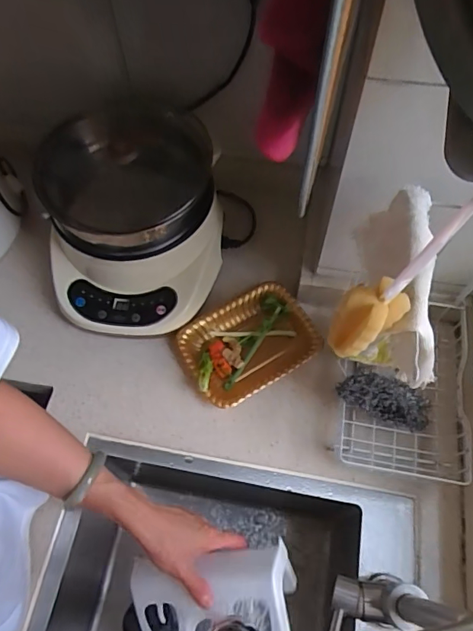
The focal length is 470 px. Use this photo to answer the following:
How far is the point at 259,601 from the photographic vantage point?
0.513 m

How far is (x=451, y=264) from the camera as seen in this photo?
59.9 centimetres

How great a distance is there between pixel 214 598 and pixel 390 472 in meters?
0.268

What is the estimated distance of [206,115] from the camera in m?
0.742

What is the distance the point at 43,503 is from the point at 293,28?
23.18 inches

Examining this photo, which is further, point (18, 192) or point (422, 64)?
point (18, 192)

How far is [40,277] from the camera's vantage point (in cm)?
78.3

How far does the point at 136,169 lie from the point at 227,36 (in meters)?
0.232

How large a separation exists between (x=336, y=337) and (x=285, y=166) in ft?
1.596

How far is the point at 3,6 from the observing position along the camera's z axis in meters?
0.671

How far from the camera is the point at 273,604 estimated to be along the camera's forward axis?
50.7cm

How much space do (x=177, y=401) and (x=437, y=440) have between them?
1.155ft

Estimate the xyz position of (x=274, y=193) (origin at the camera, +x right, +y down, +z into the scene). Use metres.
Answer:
(0.071, -0.229, 0.878)

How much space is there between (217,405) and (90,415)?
178 mm

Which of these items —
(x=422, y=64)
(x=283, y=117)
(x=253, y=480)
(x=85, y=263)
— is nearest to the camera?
(x=422, y=64)

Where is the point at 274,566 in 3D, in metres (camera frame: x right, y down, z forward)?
(0.043, 0.285, 0.529)

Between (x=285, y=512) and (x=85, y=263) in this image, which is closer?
(x=85, y=263)

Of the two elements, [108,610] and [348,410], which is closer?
[348,410]

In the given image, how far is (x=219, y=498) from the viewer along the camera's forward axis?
777mm

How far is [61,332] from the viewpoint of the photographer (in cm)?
73.2

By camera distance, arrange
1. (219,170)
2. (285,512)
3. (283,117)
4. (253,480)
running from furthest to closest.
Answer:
(219,170) > (285,512) > (253,480) > (283,117)

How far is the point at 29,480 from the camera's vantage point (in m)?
0.470

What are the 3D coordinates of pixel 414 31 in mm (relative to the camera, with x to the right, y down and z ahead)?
(138, -222, 363)
